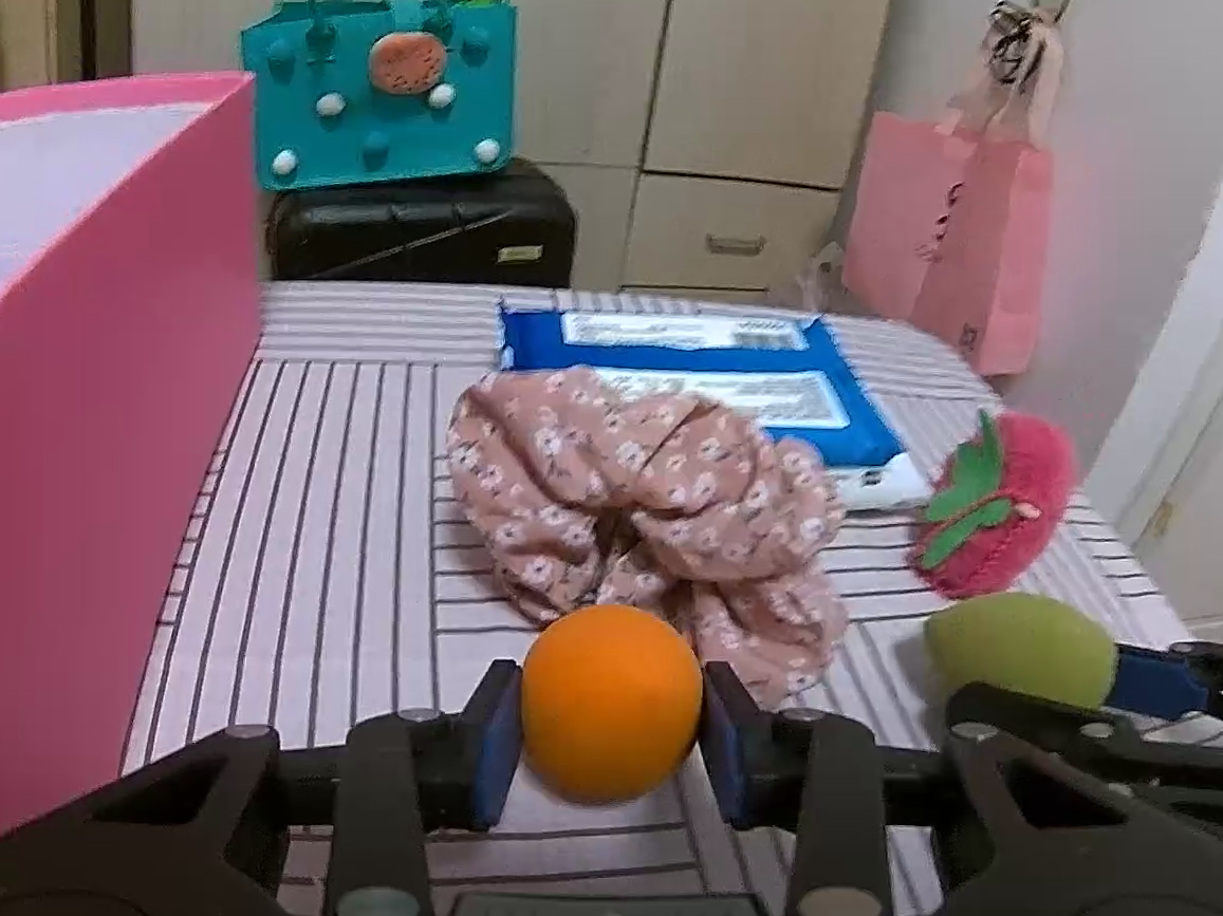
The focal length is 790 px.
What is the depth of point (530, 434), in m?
0.188
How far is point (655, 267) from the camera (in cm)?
120.3
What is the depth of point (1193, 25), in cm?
49.9
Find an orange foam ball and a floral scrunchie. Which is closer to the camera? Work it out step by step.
Orange foam ball: pixel (610, 703), depth ≈ 12.2 cm
Floral scrunchie: pixel (647, 500), depth ≈ 18.4 cm
Compare the depths: 12.2 < 18.4
Closer to the camera: orange foam ball
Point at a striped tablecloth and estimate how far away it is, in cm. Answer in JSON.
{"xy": [319, 531], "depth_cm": 22.9}
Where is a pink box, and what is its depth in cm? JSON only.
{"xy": [13, 479], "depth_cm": 11.0}
